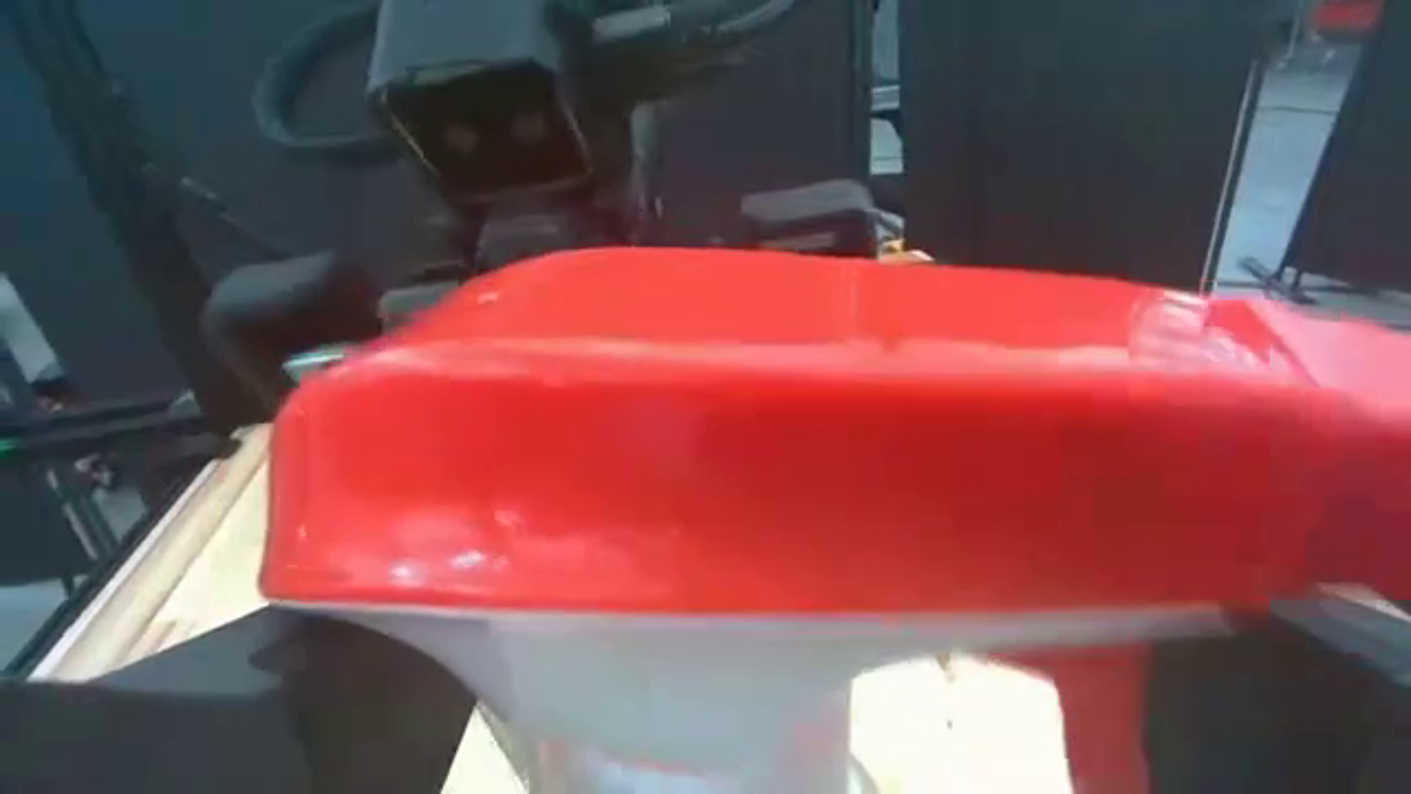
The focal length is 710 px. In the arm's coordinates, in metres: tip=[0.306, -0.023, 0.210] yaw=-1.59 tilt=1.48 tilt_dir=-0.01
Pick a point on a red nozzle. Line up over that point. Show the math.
Red nozzle: at (816, 442)
Going straight down, the gripper lands: below the image
Offset right in the image ≈ 0.005 m
Offset up in the image ≈ -0.031 m, ignoring height (the point only appears above the landing spot because of the viewpoint)
Image right, in the arm's axes = (cos(yaw), sin(yaw)) = (cos(-1.59), sin(-1.59)) = (-0.019, -1.000)
Image up, in the arm's axes = (-sin(yaw), cos(yaw)) = (1.000, -0.019)
Move = offset right * image right + offset up * image up = 0.005 * (-0.019, -1.000) + (-0.031) * (1.000, -0.019) = (-0.031, -0.004) m
Target = tip + move = (0.306, -0.023) + (-0.031, -0.004) = (0.275, -0.027) m
Length of the move = sqrt((-0.031)^2 + (-0.004)^2) = 0.031 m
Already lined up (within 0.02 m)? 0.031 >= 0.02, so no
